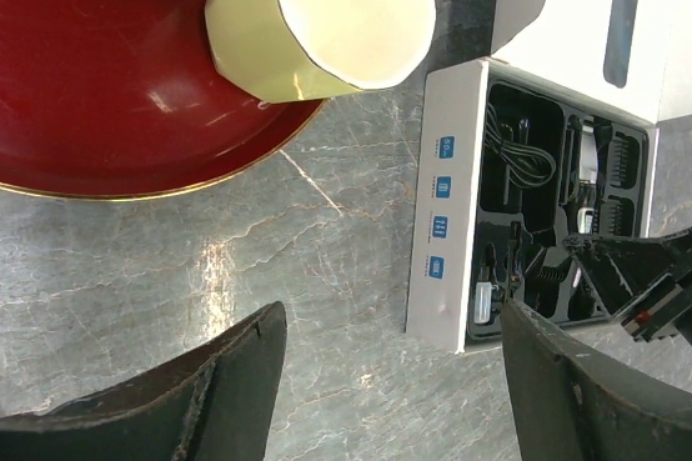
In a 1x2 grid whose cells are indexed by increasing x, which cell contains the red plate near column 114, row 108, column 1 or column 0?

column 0

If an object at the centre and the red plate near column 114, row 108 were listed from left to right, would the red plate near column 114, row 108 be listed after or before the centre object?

before

